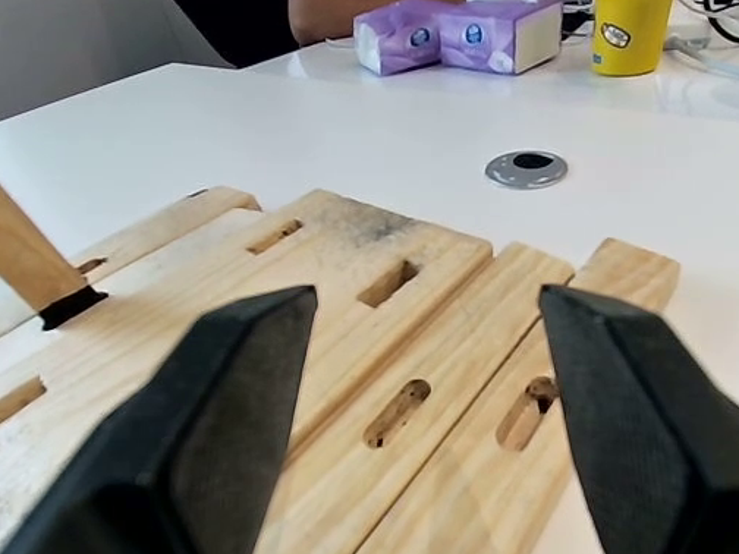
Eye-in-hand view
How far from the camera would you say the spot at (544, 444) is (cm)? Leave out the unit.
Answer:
13.2
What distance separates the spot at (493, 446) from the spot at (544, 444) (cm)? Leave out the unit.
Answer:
1.6
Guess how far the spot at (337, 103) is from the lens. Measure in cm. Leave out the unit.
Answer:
52.0
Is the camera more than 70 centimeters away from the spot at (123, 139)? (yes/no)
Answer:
No
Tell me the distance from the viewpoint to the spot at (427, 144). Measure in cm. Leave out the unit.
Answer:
38.4
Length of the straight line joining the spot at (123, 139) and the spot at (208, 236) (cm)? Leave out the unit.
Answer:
33.5
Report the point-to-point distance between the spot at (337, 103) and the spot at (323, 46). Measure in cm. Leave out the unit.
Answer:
36.1
